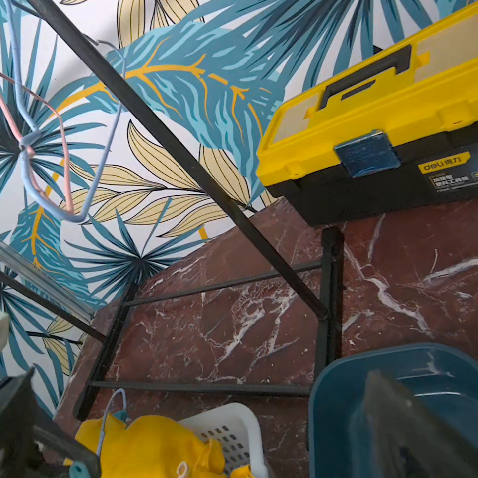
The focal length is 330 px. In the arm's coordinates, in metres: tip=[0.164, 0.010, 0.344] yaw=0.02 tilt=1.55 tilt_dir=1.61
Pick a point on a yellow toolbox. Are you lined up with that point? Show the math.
Yellow toolbox: at (427, 127)
Spot straight below the gripper: below the image
Gap right in the image ≈ 0.184 m
Gap up in the image ≈ 0.322 m
Image right, in the arm's axes = (cos(yaw), sin(yaw)) = (cos(0.02), sin(0.02)) = (1.000, 0.020)
Image up, in the arm's axes = (-sin(yaw), cos(yaw)) = (-0.020, 1.000)
Move = gap right × image right + gap up × image up = 0.184 × (1.000, 0.020) + 0.322 × (-0.020, 1.000) = (0.178, 0.326) m
New position = tip + move = (0.164, 0.010) + (0.178, 0.326) = (0.342, 0.336) m
Length of the move = √(0.178² + 0.326²) = 0.371 m
Lined up (within 0.02 m)? 0.371 ≥ 0.02, so no
